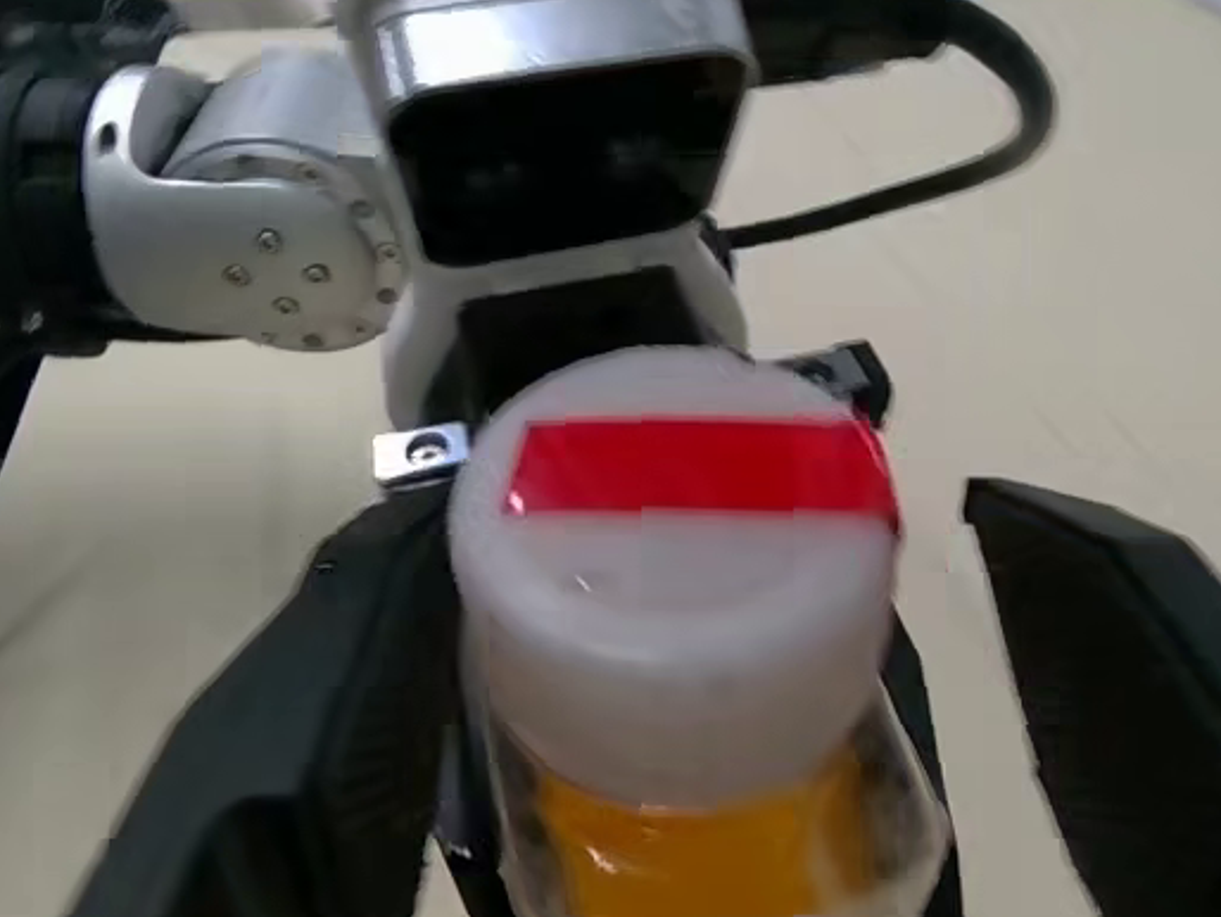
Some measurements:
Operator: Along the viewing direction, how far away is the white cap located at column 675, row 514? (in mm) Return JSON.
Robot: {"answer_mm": 78}
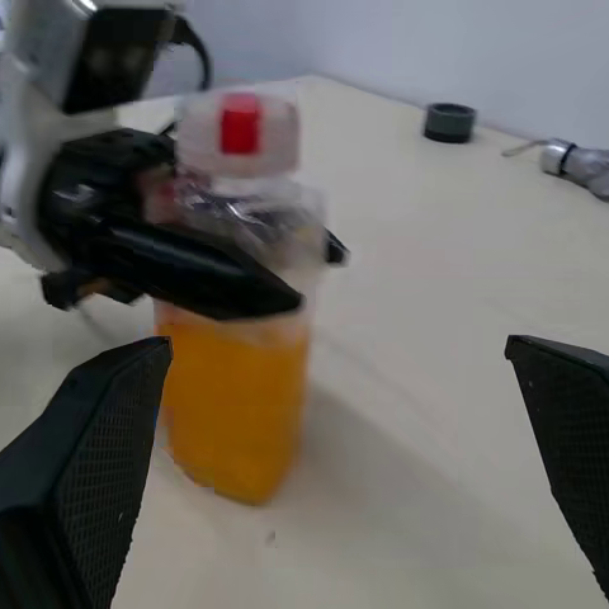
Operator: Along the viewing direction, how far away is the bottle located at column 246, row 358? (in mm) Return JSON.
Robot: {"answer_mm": 167}
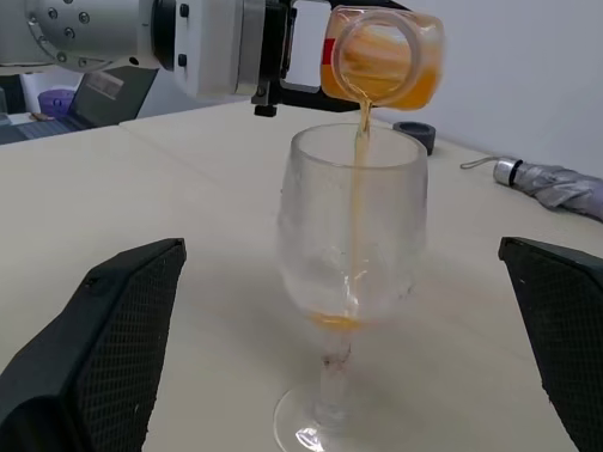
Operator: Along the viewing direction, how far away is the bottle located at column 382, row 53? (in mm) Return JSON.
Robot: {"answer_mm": 179}
